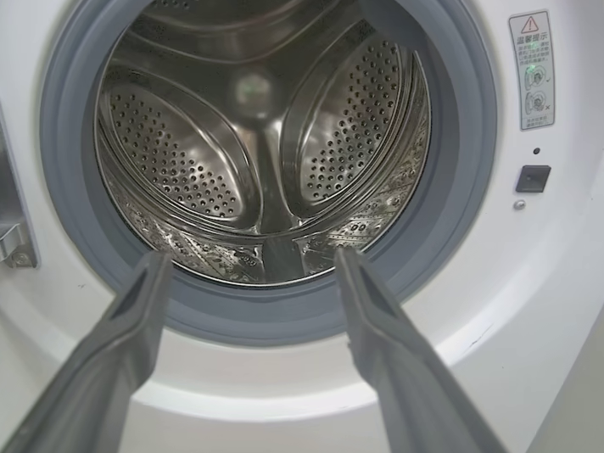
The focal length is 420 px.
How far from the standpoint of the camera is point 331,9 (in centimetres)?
61.7

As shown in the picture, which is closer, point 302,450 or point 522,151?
point 522,151

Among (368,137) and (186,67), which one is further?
(368,137)

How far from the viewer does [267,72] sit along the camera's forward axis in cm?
64.5

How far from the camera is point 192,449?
1.410 feet

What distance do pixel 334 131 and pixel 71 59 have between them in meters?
0.489

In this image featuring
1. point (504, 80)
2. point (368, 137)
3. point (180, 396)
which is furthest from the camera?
point (368, 137)

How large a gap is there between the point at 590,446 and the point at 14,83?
0.889 m

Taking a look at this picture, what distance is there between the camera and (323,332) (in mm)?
397

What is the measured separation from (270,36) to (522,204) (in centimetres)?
43.0

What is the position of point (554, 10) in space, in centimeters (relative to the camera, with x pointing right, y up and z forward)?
(16.6, 14.3, 29.1)

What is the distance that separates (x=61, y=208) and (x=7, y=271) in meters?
0.079

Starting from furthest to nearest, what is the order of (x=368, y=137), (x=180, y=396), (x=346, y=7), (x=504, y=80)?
(x=368, y=137), (x=346, y=7), (x=180, y=396), (x=504, y=80)

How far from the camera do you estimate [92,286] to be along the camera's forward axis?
34.9 cm

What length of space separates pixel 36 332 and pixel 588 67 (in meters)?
0.479

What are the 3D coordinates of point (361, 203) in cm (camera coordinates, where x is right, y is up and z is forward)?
(10.1, 4.0, 74.3)

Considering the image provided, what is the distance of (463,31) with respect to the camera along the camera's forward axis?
0.289 m

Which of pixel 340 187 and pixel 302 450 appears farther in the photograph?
pixel 340 187

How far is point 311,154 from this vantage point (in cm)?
72.0

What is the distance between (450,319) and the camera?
16.09 inches

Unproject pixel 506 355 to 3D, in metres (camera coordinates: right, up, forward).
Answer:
(0.192, -0.123, 0.411)

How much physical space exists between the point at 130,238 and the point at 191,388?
16.2 cm

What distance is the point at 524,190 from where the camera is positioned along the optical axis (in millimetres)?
352
